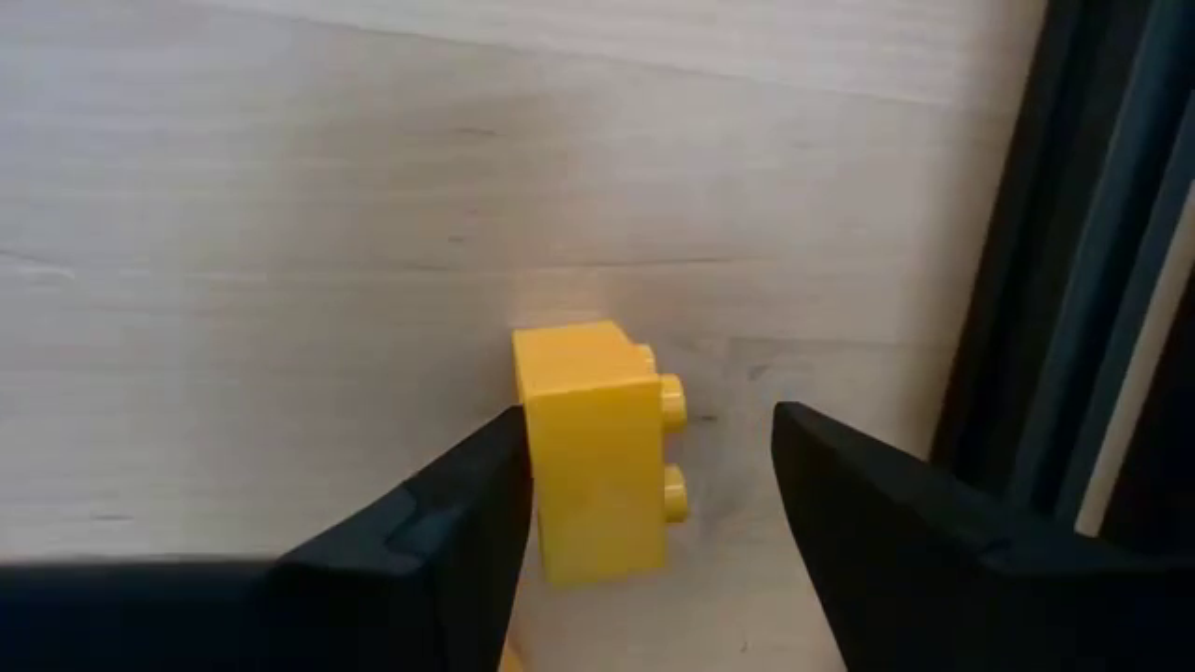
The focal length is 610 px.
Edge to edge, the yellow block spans 2.0 centimeters.
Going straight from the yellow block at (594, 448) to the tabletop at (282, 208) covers 6.6 centimeters.
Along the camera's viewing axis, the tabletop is 10.1 centimeters out.
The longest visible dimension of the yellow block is 4.3 centimeters.
